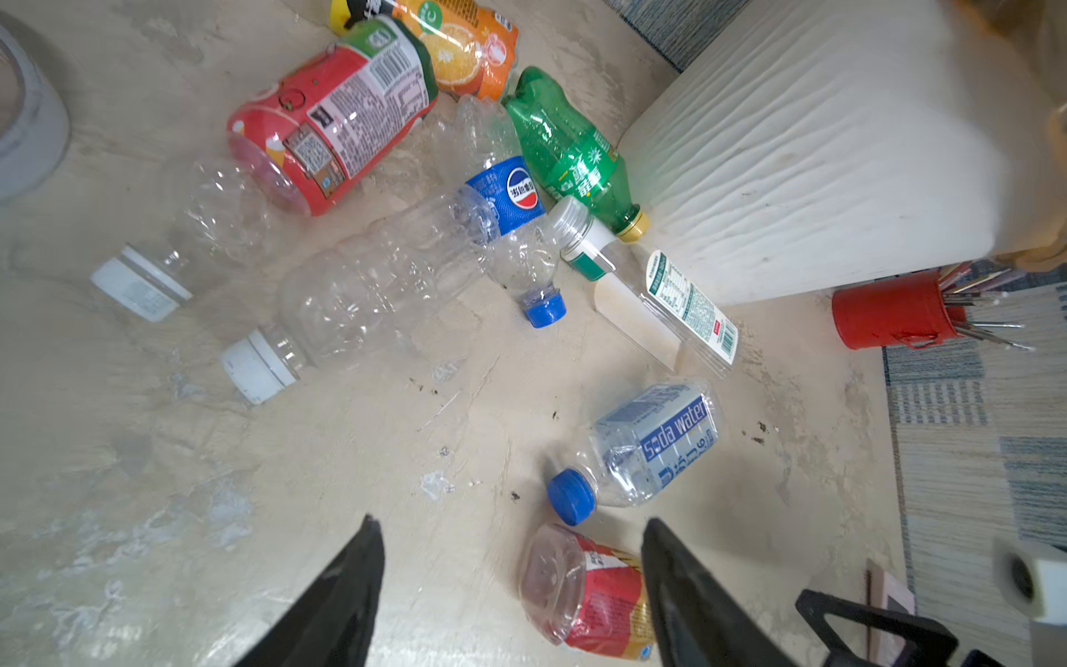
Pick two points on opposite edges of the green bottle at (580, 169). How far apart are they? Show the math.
Real size: about 15.4 cm
Edges: (514, 94), (639, 237)
Apparent size = sqrt((639 - 514)^2 + (237 - 94)^2) = 190 px
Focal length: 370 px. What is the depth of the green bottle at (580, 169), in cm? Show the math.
Depth = focal length * real size / apparent size = 370 * 15.4 / 190 = 30.0 cm
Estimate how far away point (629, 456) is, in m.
0.266
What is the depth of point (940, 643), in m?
0.230
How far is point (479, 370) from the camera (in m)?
0.278
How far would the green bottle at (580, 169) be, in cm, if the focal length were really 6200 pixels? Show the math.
Depth = focal length * real size / apparent size = 6200 * 15.4 / 190 = 502.5 cm
